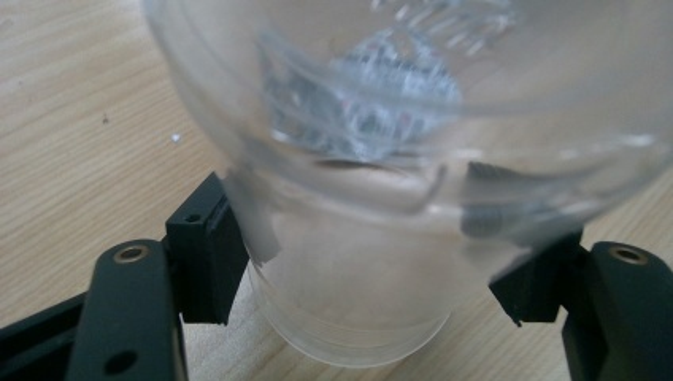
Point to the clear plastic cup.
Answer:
(357, 197)

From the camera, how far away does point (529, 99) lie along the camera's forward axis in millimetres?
160

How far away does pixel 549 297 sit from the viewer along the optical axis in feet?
0.25

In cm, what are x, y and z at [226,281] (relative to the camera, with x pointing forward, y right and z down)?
(7.8, -2.5, 2.1)

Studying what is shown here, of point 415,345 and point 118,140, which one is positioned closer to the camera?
point 415,345

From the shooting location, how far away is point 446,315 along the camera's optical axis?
4.49 inches

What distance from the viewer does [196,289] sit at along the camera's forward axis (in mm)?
73

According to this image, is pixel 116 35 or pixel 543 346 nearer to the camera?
pixel 543 346

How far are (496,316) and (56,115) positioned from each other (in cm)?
20.2

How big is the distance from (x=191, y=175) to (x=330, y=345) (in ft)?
0.29

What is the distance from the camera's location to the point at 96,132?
151mm

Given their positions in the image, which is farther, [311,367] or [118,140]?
[118,140]

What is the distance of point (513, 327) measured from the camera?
0.12m

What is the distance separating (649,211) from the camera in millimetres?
136

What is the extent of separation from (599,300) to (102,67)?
21.0cm

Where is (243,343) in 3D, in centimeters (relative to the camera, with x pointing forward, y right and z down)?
(11.6, -3.1, 5.1)

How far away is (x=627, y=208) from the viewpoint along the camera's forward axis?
0.422ft

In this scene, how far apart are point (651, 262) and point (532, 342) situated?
64mm
